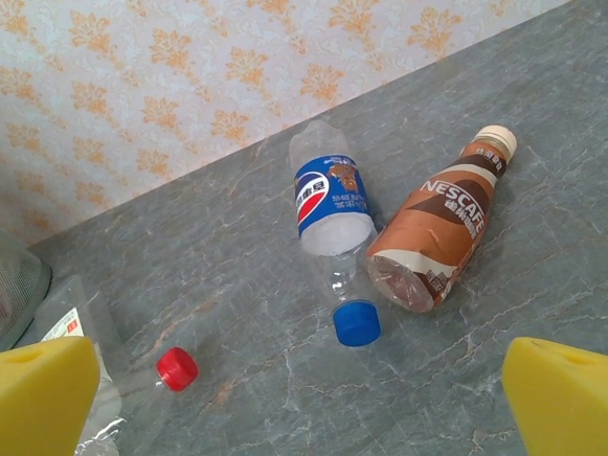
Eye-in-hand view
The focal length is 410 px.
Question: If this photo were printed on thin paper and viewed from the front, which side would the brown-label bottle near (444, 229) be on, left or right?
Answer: right

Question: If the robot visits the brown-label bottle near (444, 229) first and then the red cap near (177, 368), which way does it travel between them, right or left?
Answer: left

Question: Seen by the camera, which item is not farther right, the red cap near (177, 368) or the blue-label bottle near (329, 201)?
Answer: the red cap

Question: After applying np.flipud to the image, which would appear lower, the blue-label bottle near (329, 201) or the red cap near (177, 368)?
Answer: the blue-label bottle

